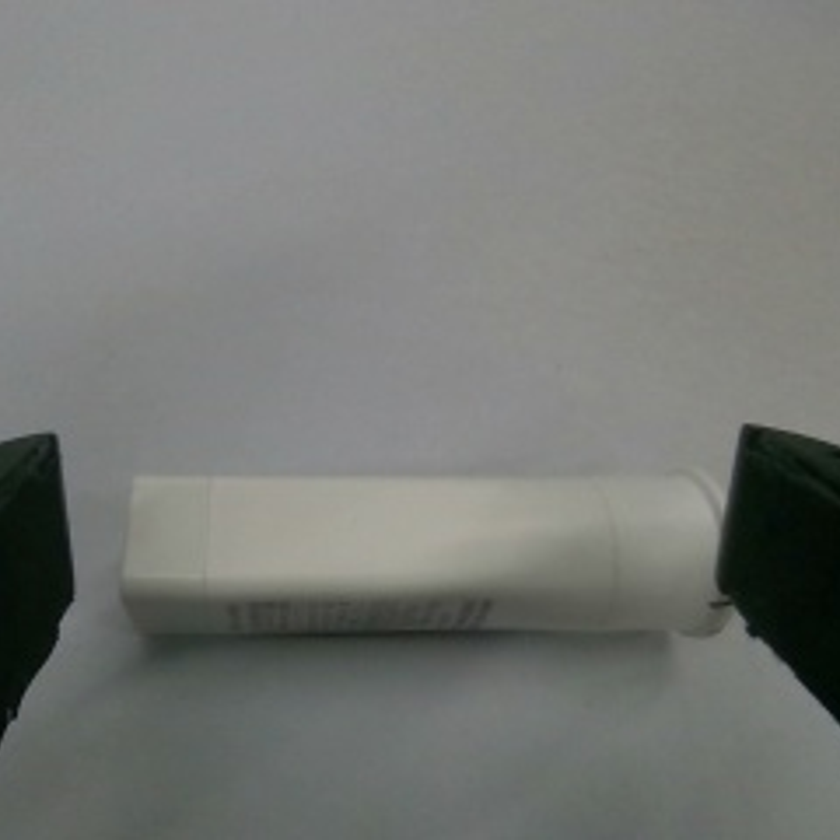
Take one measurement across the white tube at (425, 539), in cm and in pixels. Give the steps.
Real span ≈ 2.4 cm
Endpoints: (425, 477), (425, 628)
Apparent span = 628 - 477 = 151 px
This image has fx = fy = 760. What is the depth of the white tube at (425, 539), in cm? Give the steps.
Distance from the camera = focal length * real span / apparent span = 760 * 2.4 / 151 = 12.1 cm
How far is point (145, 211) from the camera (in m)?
0.174
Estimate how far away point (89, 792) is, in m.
0.109
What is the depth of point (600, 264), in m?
0.176
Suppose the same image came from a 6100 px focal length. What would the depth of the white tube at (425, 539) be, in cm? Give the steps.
Distance from the camera = focal length * real span / apparent span = 6100 * 2.4 / 151 = 97.0 cm
